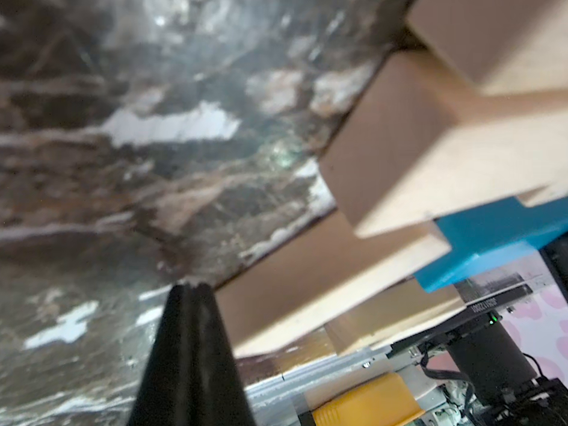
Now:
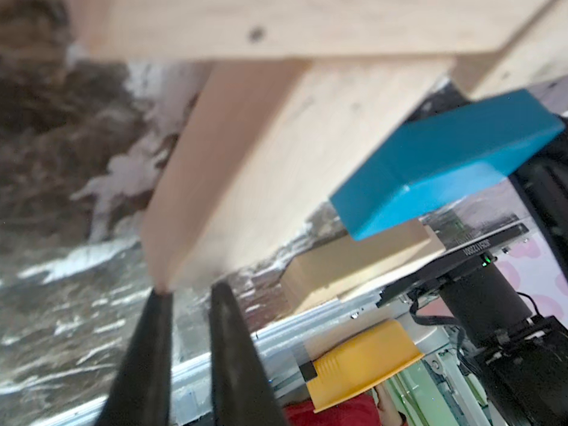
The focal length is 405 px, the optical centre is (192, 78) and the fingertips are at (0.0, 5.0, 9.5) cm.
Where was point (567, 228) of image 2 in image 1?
out of view
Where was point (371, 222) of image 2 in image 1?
[441, 279]
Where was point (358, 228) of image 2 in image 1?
[429, 283]
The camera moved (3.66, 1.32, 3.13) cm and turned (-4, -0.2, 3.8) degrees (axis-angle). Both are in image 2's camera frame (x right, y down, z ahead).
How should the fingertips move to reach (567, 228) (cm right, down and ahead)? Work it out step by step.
Match in image 1: out of view, so can't triangulate
Estimated depth ≈ 12.2 cm
Right of the camera ≈ 11.3 cm
Down from the camera ≈ 4.3 cm
Offset = (right, down, depth) - fingertips = (11.3, 4.3, 12.2) - (0.0, 5.0, 9.5) = (11.3, -0.7, 2.7) cm
Between the fingers? no
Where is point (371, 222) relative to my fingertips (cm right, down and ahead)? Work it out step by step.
Match in image 1: (441, 279)
Lens distortion: small
Without the rotation = (441, 279) rotated by (4, 0.2, -3.8) degrees = (447, 229)
Shift in x = 447 - 371 = 76 px
Pixels from centre = 447 - 192 = 255 px
Depth = (focal length * move right - pixels from centre * move ahead) / shift = (405 * 3.66 - 255 * 3.13) / 76 = (1482.3 - 798.15) / 76 = 684.15 / 76 = 9.0 cm
Right of the camera ≈ 4.0 cm
Down from the camera ≈ 3.0 cm
Offset = (right, down, depth) - fingertips = (4.0, 3.0, 9.0) - (0.0, 5.0, 9.5) = (4.0, -2.0, -0.5) cm
Between the fingers? no
